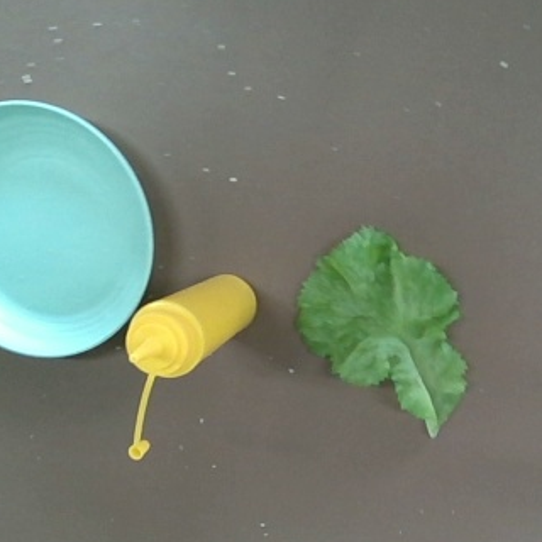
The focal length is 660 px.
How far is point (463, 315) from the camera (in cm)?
51.2
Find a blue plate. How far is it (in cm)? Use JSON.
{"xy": [33, 221], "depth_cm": 52.9}
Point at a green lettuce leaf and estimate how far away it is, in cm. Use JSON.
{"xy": [380, 309], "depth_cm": 50.9}
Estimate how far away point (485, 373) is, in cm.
52.1
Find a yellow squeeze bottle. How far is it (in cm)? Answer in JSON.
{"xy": [176, 331], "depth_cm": 38.3}
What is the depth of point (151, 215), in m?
0.520
